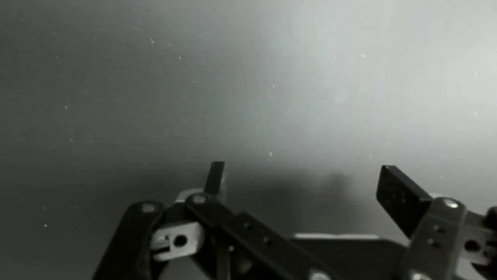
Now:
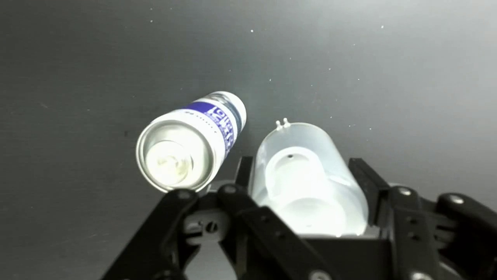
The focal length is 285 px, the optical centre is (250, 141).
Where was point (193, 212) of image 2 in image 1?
on the gripper
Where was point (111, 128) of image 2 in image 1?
out of view
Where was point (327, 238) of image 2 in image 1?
on the gripper
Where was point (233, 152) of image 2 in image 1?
out of view
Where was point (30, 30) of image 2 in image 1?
out of view
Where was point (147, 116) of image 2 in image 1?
out of view
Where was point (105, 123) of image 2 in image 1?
out of view
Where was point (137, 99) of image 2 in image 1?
out of view
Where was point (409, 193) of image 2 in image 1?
on the gripper
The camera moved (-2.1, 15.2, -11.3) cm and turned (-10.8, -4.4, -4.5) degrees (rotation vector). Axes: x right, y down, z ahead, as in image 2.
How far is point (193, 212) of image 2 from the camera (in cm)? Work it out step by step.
In image 1: it moves with the camera, so can't triangulate
Depth ≈ 10.8 cm
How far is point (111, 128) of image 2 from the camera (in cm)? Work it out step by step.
In image 1: out of view, so can't triangulate
Depth ≈ 38.7 cm
